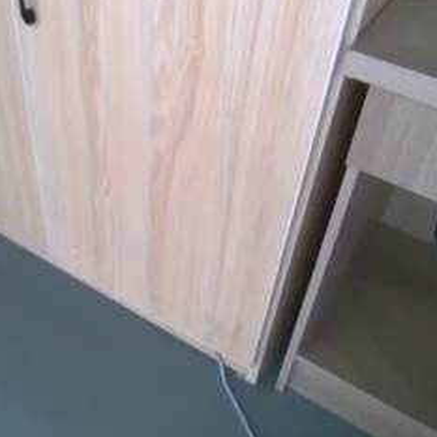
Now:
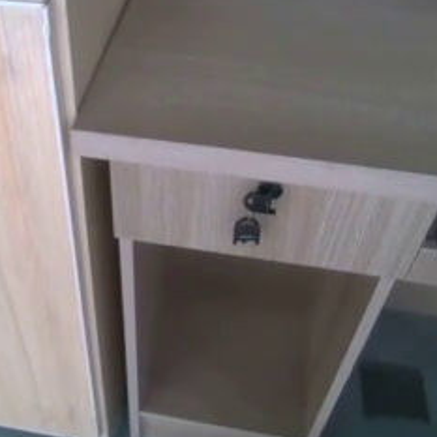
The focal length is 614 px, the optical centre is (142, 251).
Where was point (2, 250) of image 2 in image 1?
[243, 151]
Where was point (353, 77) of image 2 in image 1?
out of view
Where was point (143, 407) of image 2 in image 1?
[301, 352]
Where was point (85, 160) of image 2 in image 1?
[348, 81]
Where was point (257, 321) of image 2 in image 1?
[433, 318]
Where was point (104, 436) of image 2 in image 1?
[256, 366]
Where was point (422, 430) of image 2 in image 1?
out of view
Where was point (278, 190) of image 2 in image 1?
out of view
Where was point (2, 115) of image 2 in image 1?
[294, 24]
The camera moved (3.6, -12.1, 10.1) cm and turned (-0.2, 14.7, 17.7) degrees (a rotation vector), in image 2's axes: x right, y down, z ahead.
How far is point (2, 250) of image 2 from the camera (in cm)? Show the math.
Match in image 1: (243, 151)
Lens distortion: small
Corrected for the turn = (243, 151) rotated by (0.2, -14.7, -17.7) degrees = (51, 147)
Parallax in y = 147 − 250 = -103 px
Pixels from centre = 147 − 251 = -104 px
Depth = (focal length × move down − pixels from centre × move ahead) / parallax = (614 × (-12.1) − (-104) × 10.1) / (-103) = (-7429.4 − (-1050.4)) / (-103) = -6379 / (-103) = 61.9 cm
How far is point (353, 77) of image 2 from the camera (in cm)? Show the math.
Match in image 1: out of view, so can't triangulate
Depth ≈ 55.1 cm
